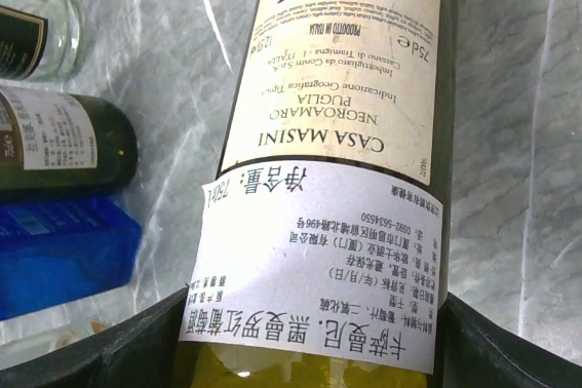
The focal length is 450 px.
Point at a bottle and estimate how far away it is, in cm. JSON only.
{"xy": [307, 370], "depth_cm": 9.3}
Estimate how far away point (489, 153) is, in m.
0.207
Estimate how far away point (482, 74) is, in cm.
20.3
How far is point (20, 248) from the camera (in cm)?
26.9
